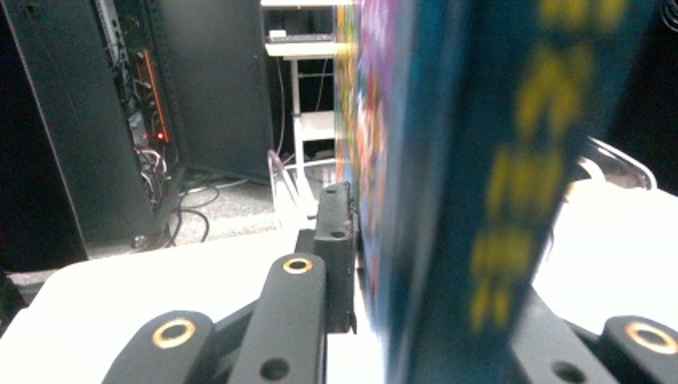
measured depth of the spot at (184, 295) (mm): 360
foreground pick, the spot at (90, 352) vs the spot at (122, 285): spot at (90, 352)
depth at the spot at (152, 309) (mm): 329
camera-to-spot at (282, 31) distance (mm): 1451
lens-to-spot at (24, 352) distance (mm): 255
distance from camera to the spot at (51, 292) (mm): 315
